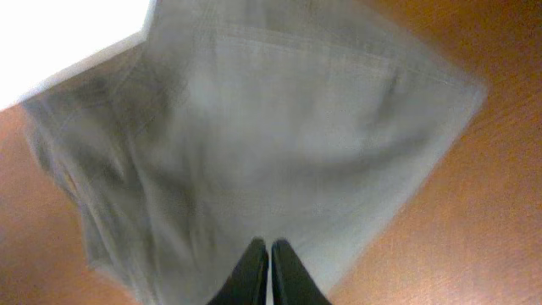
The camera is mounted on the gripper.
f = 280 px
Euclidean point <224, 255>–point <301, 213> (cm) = 6.7
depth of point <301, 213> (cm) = 21.0
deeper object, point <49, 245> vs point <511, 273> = point <49, 245>
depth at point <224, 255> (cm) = 20.8
